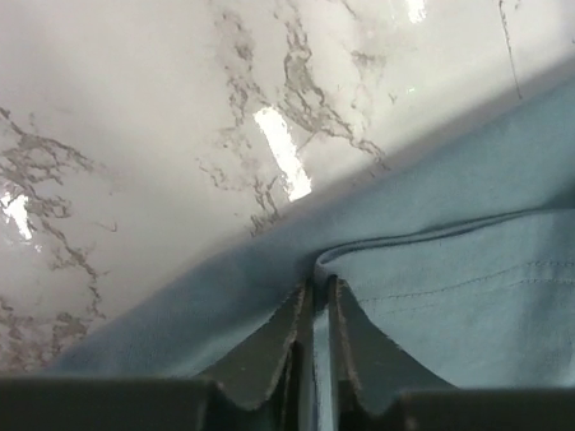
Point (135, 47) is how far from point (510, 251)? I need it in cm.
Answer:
13.4 centimeters.
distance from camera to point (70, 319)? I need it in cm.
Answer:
13.5 centimeters.
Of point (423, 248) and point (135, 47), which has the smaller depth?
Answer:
Point (135, 47).
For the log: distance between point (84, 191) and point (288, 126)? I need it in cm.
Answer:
5.6 centimeters.
